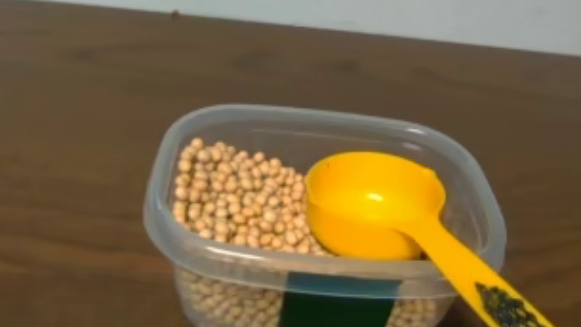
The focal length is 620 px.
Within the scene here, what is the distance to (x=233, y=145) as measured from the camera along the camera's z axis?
0.323m

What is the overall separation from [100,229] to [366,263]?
167 mm

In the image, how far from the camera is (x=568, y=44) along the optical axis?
63.4cm

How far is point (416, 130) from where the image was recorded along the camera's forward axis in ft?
1.089

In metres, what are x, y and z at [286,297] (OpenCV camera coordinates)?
(-0.002, 0.056, 0.263)

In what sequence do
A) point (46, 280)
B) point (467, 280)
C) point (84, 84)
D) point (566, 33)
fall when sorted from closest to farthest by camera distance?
1. point (467, 280)
2. point (46, 280)
3. point (84, 84)
4. point (566, 33)

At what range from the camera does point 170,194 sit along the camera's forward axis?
276mm

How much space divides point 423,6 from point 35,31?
0.365 metres

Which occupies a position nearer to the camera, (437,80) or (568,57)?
(437,80)

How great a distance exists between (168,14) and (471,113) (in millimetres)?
300

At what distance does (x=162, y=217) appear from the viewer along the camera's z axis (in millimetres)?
252

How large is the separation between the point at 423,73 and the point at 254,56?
0.155 meters

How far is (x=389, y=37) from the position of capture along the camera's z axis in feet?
2.030

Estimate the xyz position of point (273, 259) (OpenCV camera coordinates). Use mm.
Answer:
(-7, 37, 243)

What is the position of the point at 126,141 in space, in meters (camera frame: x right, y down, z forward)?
(-0.110, -0.015, 0.417)

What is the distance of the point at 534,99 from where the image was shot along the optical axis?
546mm

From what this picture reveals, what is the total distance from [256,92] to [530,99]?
0.246 m

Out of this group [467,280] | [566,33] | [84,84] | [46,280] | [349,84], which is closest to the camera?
[467,280]

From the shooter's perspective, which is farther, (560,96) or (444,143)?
(560,96)

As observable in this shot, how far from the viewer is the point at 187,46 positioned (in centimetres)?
54.5

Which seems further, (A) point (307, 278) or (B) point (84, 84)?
(B) point (84, 84)

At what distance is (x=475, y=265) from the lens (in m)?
0.245

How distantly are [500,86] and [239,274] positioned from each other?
1.296 ft
